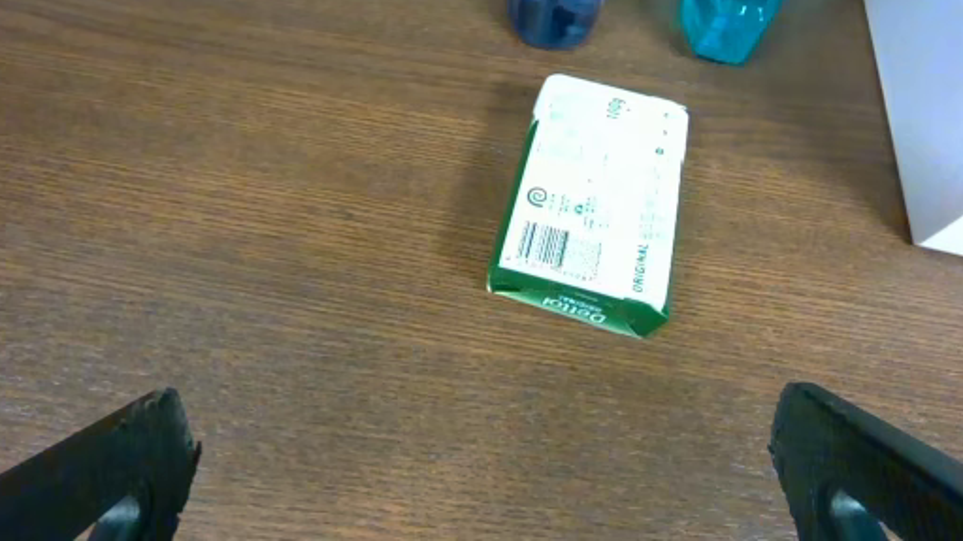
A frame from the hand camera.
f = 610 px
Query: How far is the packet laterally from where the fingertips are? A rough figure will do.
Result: 3 centimetres to the right.
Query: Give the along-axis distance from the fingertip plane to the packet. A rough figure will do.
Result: 11 centimetres.
